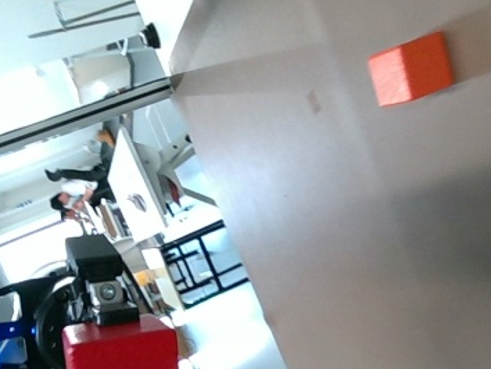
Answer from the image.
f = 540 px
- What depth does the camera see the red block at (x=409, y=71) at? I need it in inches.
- 18.7 in
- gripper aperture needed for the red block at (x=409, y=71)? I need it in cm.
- 4.7 cm
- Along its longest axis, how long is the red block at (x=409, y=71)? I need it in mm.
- 69 mm
